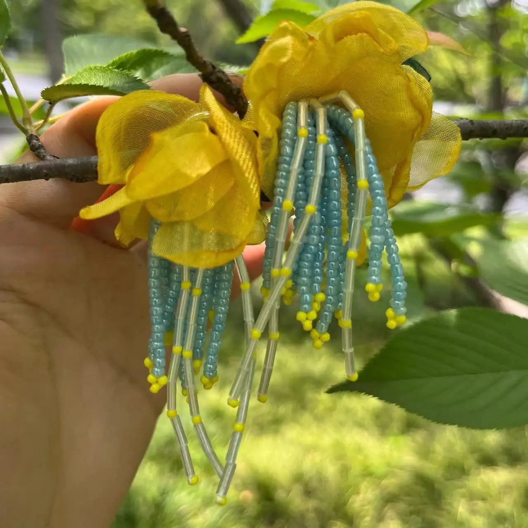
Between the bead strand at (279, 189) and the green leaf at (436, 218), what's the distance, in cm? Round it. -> 16 centimetres
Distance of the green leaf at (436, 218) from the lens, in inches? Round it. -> 13 inches
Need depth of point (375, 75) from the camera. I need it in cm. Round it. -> 19 centimetres
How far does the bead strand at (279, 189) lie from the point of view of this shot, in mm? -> 185 millimetres
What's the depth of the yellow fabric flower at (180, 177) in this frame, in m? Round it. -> 0.18 metres
